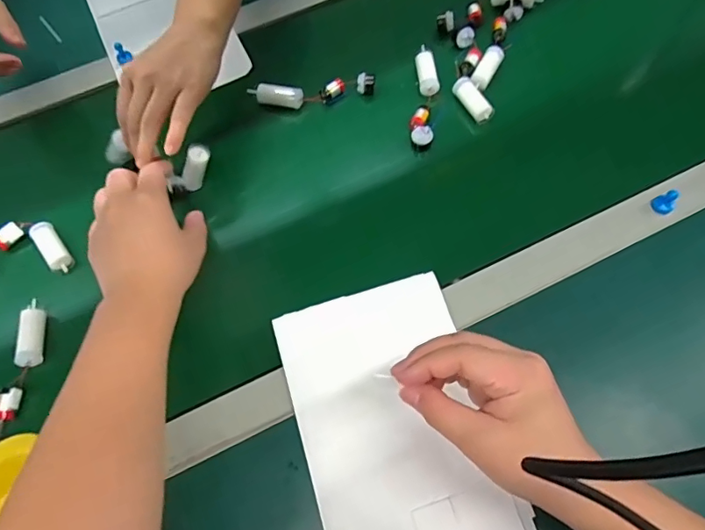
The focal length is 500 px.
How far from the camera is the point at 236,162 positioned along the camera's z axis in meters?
0.581

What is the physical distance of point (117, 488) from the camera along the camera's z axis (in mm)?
299

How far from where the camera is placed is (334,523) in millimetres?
376

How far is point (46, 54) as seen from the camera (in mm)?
629

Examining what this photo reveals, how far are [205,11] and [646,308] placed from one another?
0.495 m

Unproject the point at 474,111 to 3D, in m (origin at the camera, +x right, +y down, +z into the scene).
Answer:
(0.131, -0.164, 0.536)

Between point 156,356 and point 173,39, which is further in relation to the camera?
point 173,39

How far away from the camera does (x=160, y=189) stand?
434mm

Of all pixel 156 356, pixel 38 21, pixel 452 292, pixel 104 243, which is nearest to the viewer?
pixel 156 356

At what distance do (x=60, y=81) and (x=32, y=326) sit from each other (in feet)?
1.135

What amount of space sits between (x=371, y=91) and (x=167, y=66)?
0.736 feet

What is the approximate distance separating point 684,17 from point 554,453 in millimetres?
859

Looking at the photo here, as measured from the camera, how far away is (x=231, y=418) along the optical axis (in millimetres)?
441

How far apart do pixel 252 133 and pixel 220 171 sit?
5.8 centimetres

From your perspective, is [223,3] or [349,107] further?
[349,107]

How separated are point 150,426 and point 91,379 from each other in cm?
4.9

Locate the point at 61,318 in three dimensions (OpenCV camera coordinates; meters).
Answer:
(-0.281, 0.051, 0.483)

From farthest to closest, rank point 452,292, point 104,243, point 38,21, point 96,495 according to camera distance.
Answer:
point 38,21 > point 452,292 > point 104,243 > point 96,495

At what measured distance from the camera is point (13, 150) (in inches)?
24.84

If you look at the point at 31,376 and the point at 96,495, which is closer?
the point at 96,495

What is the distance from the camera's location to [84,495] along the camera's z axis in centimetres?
28.6

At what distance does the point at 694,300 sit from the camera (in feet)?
1.458

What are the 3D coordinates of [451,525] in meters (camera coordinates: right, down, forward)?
(0.073, 0.192, 0.369)
